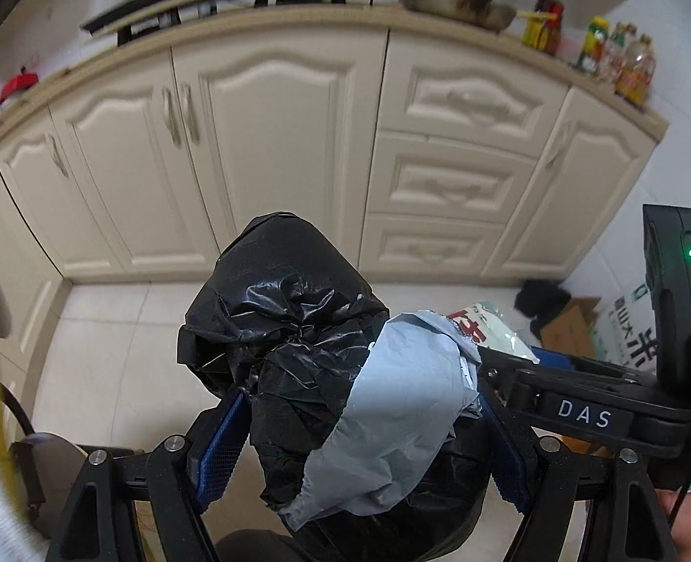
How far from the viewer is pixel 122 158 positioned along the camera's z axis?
0.519 m

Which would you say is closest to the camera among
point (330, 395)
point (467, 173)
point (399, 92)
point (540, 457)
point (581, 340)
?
point (540, 457)

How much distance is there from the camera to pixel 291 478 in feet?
0.244

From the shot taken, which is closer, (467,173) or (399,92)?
(399,92)

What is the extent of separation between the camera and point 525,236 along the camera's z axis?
2.717 ft

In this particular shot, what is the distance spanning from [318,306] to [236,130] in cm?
55.2

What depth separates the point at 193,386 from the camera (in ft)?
2.555

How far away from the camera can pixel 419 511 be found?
6.7cm

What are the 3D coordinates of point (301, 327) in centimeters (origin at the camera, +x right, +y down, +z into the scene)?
(-1.5, 1.6, 10.5)

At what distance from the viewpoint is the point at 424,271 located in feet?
3.136

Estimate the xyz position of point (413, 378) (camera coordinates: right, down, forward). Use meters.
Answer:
(0.018, 0.026, 0.078)

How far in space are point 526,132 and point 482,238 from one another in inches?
14.17

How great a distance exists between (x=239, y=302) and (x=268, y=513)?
0.741 metres

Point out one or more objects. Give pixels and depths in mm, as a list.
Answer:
- crumpled black bag (306, 350): 99 mm
- grey wrapper (399, 399): 75 mm

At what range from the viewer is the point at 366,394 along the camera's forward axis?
0.076m

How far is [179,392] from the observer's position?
76.2 centimetres

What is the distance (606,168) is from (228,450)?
3.126ft

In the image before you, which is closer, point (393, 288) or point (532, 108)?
point (532, 108)
